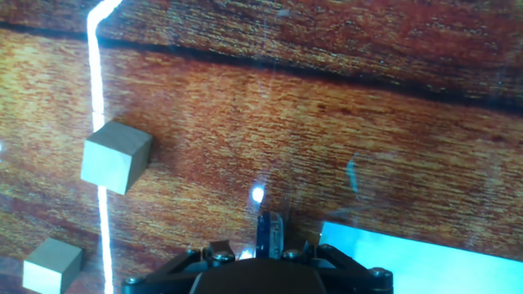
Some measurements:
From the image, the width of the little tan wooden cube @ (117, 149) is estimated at 42 millimetres.
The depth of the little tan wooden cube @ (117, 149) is 222 millimetres.
